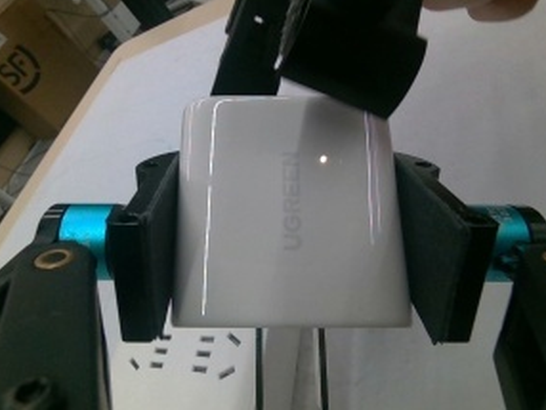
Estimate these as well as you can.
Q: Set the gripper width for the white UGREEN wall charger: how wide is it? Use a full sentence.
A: The true width of the white UGREEN wall charger is 4.8 cm.
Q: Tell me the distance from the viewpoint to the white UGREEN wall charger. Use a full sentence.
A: The scene depth at the white UGREEN wall charger is 8.7 cm.
